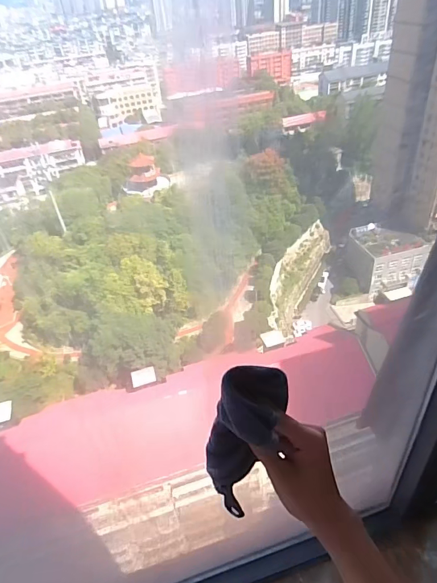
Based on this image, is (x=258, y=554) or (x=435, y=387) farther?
(x=258, y=554)

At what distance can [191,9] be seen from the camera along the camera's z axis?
20.8 centimetres

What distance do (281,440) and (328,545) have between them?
4.00 inches

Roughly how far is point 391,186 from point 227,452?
0.309 m

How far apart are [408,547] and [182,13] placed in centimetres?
79.4

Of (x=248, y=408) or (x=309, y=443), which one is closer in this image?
(x=248, y=408)

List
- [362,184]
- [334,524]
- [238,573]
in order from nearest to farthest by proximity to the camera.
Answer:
[334,524] < [362,184] < [238,573]

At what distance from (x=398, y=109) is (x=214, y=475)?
38.8 centimetres

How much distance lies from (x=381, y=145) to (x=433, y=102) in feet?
0.183

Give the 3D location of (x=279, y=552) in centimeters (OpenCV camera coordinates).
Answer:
(9.9, 42.4, 65.7)

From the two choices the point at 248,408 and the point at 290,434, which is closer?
the point at 248,408

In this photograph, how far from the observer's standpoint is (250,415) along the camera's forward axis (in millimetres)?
336

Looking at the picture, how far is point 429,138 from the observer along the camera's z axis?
366 millimetres

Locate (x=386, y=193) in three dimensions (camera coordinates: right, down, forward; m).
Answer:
(0.172, -0.101, 0.414)

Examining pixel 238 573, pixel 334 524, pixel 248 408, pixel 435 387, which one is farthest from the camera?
pixel 238 573

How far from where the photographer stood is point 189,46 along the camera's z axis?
21.8 centimetres

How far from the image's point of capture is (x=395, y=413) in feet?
2.261

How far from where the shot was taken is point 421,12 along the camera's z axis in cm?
32.9

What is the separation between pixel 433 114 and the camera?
35.7cm

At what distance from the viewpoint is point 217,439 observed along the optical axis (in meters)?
0.394

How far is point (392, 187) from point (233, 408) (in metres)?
0.268

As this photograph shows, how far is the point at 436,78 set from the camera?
0.348 m

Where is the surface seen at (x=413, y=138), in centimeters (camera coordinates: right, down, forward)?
(18.1, -14.3, 37.6)
